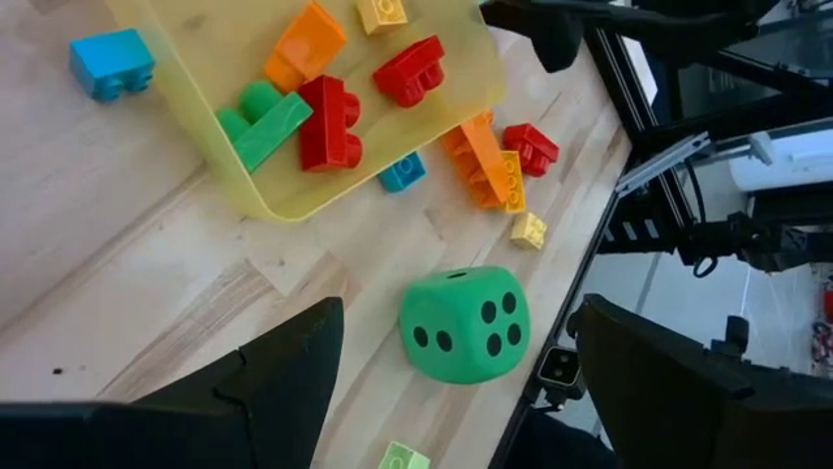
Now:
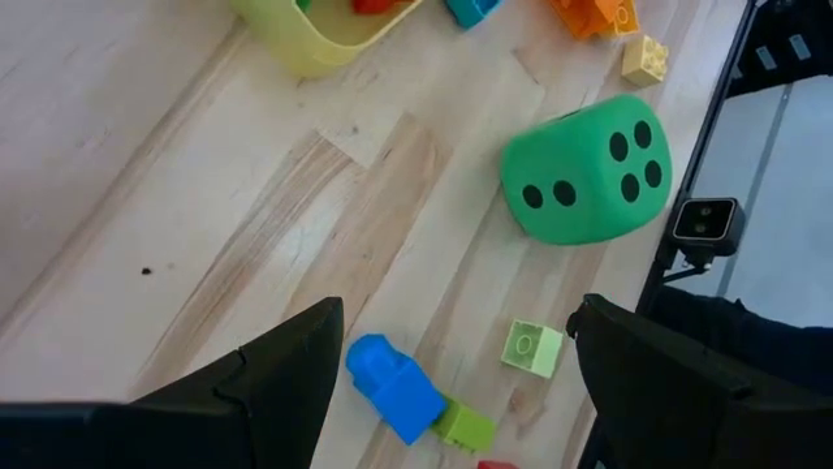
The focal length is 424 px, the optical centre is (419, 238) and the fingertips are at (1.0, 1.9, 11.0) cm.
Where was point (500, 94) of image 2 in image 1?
[409, 245]
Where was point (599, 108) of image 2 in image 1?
[478, 278]
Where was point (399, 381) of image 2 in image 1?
out of view
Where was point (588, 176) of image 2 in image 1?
[463, 332]
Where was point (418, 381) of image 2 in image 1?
out of view
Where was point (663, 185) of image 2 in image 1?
[521, 344]
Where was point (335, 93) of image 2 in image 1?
[271, 230]
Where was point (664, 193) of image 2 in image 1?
[521, 350]
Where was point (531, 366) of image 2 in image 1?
out of view
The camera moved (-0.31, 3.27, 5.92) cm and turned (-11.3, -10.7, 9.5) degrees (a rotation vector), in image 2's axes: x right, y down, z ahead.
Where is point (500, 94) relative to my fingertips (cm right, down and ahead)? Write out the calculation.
In image 1: (409, 245)
Lens distortion: small
With the camera's turn undone = (409, 245) rotated by (11.3, 10.7, -9.5) degrees = (483, 155)
Shift in y = 155 − 94 = 61 px
Pixels from centre = 155 − 238 = -83 px
Depth = (focal length × move down − pixels from centre × move ahead) / shift = (424 × 3.27 − (-83) × 5.92) / 61 = (1386.48 − (-491.36)) / 61 = 1877.84 / 61 = 30.8 cm
Right of the camera = (x − centre x) × depth / focal length = (500 − 419) × 30.8 / 424 = 5.9 cm
Down from the camera = (y − centre y) × depth / focal length = (94 − 238) × 30.8 / 424 = -10.5 cm
Offset = (right, down, depth) − fingertips = (5.9, -10.5, 30.8) − (1.0, 1.9, 11.0) = (4.9, -12.4, 19.8) cm
Between the fingers? no
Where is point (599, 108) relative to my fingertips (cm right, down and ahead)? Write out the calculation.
In image 1: (478, 278)
Lens distortion: small
With the camera's turn undone = (478, 278) rotated by (11.3, 10.7, -9.5) degrees = (561, 176)
Shift in y = 176 − 108 = 68 px
Pixels from centre = 176 − 238 = -62 px
Depth = (focal length × move down − pixels from centre × move ahead) / shift = (424 × 3.27 − (-62) × 5.92) / 68 = (1386.48 − (-367.04)) / 68 = 1753.52 / 68 = 25.8 cm
Right of the camera = (x − centre x) × depth / focal length = (599 − 419) × 25.8 / 424 = 11.0 cm
Down from the camera = (y − centre y) × depth / focal length = (108 − 238) × 25.8 / 424 = -7.9 cm
Offset = (right, down, depth) − fingertips = (11.0, -7.9, 25.8) − (1.0, 1.9, 11.0) = (10.0, -9.8, 14.8) cm
Between the fingers? no
